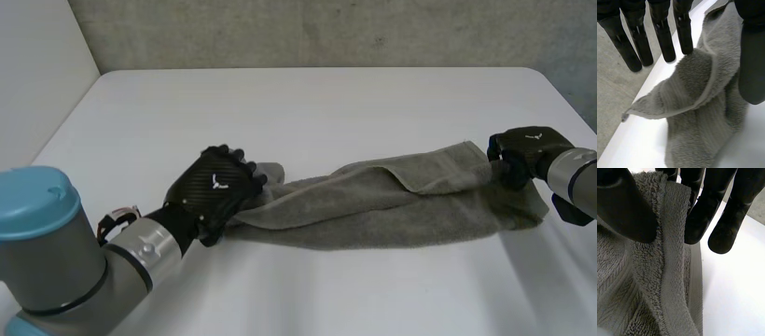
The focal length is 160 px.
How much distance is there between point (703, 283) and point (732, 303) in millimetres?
43

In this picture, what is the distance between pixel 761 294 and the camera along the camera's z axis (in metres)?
0.251

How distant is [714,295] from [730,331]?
0.044 meters

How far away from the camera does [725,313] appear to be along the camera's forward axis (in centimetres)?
19.1

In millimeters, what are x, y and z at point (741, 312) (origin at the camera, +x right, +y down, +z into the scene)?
(75, 75, 204)

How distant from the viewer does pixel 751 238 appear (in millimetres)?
417

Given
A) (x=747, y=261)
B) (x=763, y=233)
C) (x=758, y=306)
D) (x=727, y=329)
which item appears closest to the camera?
(x=727, y=329)

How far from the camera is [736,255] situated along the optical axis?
0.309 metres

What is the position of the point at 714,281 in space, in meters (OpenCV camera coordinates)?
(0.046, 0.040, 0.224)

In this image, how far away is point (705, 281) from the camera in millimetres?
215

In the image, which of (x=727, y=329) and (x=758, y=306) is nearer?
(x=727, y=329)

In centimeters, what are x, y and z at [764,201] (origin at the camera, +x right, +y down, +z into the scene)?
(27.0, -16.5, 54.4)

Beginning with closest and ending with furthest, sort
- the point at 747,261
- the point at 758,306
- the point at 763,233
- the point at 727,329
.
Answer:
the point at 727,329 → the point at 758,306 → the point at 747,261 → the point at 763,233

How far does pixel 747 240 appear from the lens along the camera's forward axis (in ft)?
1.270

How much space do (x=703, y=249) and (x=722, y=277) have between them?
0.192ft

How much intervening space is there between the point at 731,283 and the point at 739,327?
0.067 meters

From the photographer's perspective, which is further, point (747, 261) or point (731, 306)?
point (747, 261)

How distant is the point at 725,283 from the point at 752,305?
0.046 m

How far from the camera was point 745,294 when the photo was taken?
0.760 ft

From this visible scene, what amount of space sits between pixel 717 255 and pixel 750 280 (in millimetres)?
64

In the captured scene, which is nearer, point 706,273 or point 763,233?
point 706,273

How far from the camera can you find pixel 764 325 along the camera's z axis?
0.680ft

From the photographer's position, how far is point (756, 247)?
381 mm
